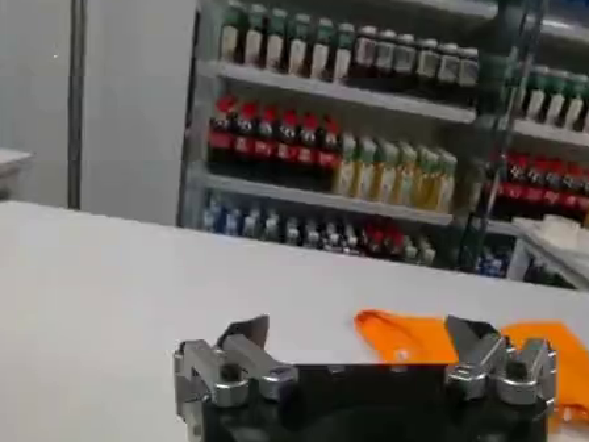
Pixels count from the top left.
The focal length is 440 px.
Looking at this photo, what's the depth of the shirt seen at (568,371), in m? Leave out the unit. 0.48
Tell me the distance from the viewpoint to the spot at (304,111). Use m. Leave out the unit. 1.71
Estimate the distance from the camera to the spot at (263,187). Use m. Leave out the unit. 1.46
